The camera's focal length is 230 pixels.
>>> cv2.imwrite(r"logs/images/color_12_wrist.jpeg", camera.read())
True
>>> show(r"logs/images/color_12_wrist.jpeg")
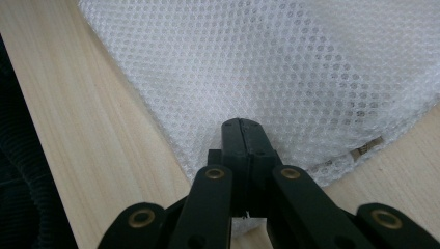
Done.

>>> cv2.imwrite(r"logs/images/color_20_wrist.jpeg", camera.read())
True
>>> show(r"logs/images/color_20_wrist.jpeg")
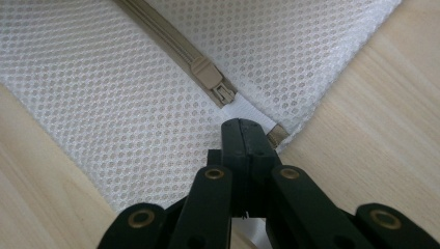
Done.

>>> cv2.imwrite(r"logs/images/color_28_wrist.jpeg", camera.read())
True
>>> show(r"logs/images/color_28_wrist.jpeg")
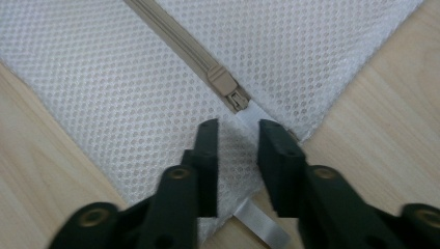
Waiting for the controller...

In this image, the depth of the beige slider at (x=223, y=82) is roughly 122 millimeters.
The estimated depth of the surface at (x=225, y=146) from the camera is 100 millimeters.
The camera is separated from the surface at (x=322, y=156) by 120 millimeters.
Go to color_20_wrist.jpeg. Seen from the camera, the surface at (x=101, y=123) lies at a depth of 119 millimeters.
